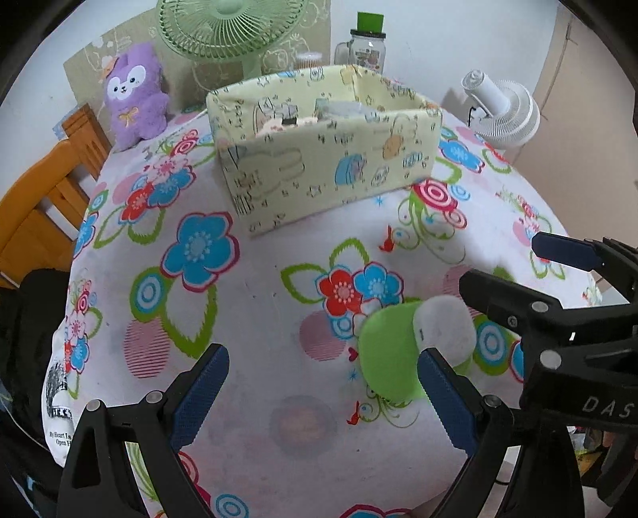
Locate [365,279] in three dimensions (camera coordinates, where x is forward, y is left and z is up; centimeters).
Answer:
(20.2, -3.7, -0.1)

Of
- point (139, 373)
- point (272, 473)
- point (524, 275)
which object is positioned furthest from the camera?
point (524, 275)

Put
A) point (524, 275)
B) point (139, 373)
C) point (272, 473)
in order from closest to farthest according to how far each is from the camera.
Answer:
point (272, 473)
point (139, 373)
point (524, 275)

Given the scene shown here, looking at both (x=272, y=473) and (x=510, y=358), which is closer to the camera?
(x=272, y=473)

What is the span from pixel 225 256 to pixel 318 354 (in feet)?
0.39

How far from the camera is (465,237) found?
225 millimetres

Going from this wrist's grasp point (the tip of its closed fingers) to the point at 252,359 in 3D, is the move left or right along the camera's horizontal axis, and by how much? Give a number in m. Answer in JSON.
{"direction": "left", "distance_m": 0.052}

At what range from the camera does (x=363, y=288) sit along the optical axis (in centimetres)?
19.9

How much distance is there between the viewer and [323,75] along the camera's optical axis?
0.23m

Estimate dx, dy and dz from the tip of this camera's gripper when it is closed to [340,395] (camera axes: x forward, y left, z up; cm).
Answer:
(3.0, -1.4, -4.9)

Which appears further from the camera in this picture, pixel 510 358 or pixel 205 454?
pixel 510 358

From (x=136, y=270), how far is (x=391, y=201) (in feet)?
0.92

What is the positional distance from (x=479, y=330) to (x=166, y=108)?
1.982 feet

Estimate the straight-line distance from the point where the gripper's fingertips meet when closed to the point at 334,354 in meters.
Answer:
0.05

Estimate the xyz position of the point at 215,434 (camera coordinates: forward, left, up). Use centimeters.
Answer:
(14.4, 8.0, -11.7)

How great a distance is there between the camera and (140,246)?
0.717 feet

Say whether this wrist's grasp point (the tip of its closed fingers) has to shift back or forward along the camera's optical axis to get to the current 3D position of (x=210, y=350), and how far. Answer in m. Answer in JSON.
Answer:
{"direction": "back", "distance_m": 0.028}

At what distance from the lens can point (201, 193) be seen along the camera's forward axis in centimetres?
25.1

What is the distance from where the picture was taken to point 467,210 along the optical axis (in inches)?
9.57

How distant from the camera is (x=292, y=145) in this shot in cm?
14.9

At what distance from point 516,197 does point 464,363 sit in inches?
10.93

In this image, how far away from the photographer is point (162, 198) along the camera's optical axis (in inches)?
9.89

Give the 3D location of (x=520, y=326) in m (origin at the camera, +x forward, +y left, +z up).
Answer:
(0.068, -0.075, -0.018)

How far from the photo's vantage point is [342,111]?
23.4 cm

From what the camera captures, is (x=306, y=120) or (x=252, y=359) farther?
(x=306, y=120)

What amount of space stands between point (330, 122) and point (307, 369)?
0.580 ft

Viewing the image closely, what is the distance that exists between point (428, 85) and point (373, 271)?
793 mm
